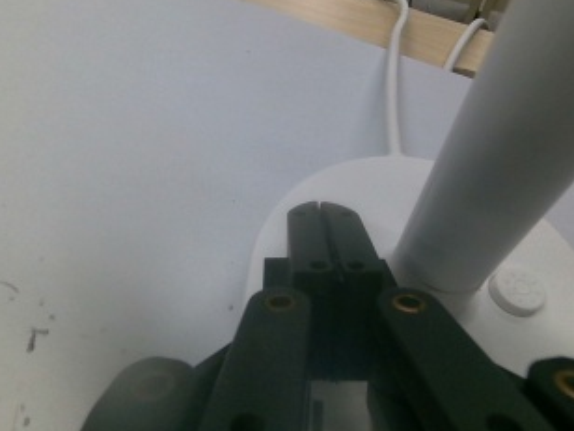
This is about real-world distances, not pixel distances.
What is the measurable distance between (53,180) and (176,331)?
9.0cm

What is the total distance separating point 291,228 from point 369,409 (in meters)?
0.04

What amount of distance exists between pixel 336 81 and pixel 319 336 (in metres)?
0.17

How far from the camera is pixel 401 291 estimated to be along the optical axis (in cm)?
7.2

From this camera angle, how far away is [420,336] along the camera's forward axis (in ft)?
0.20

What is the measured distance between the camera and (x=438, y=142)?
19.2cm

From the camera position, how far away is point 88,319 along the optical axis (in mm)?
133

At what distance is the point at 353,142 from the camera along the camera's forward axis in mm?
190

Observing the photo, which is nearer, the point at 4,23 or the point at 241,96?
the point at 241,96

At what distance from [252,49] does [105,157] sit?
4.31 inches

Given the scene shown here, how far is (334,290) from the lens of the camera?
0.257ft

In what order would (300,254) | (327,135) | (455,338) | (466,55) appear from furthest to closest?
(466,55) > (327,135) > (300,254) > (455,338)

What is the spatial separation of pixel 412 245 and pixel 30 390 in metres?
0.12

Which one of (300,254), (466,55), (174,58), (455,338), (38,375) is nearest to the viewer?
(455,338)

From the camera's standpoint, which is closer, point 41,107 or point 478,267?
point 478,267

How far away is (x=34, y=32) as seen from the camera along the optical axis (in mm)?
239

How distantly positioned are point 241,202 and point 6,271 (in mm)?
89

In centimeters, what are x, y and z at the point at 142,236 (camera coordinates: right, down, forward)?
(-5.5, 0.8, 15.4)

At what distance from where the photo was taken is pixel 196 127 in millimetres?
193

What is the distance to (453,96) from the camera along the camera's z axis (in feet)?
0.70

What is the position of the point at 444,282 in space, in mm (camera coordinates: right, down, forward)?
(31, 13, 81)

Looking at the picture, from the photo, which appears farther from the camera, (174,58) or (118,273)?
(174,58)

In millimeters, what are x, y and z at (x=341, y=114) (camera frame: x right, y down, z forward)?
(27, -50, 202)
